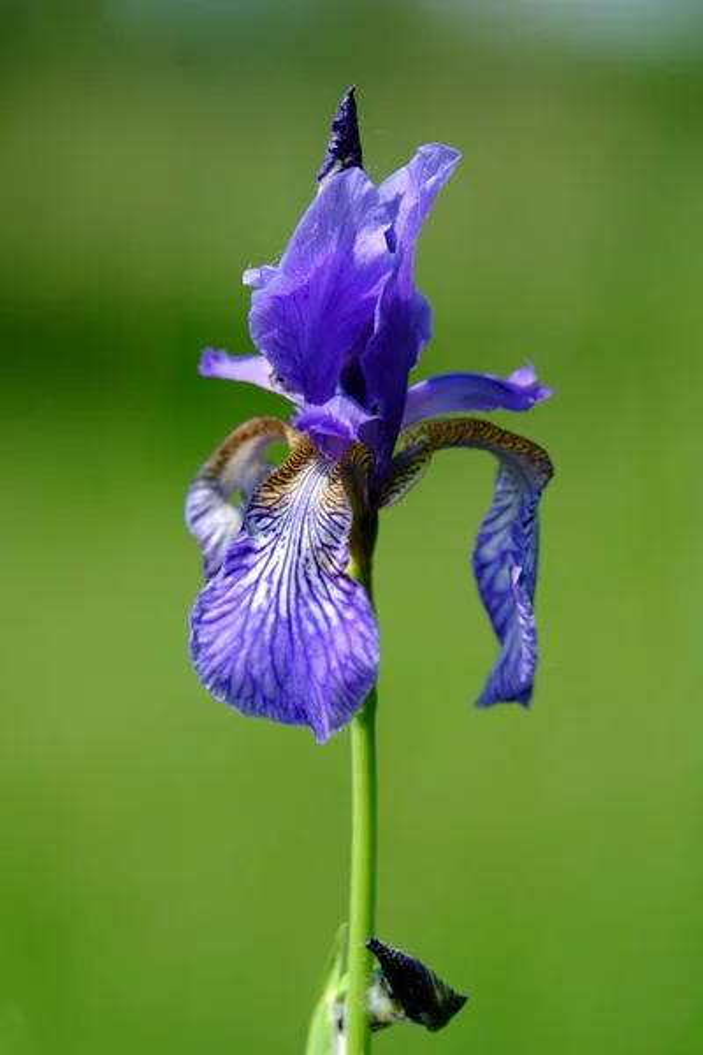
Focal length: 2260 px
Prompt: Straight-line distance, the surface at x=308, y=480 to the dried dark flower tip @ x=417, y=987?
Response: around 7.5 centimetres

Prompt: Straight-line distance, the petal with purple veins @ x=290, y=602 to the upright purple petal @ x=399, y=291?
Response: around 5.4 centimetres

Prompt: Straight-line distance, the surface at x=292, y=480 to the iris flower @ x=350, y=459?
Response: around 0.9 centimetres

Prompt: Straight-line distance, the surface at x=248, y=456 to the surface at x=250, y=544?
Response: around 5.7 centimetres

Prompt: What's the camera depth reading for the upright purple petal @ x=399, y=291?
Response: around 33.8 centimetres

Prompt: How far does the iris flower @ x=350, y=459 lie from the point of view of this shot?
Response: around 33.3 centimetres

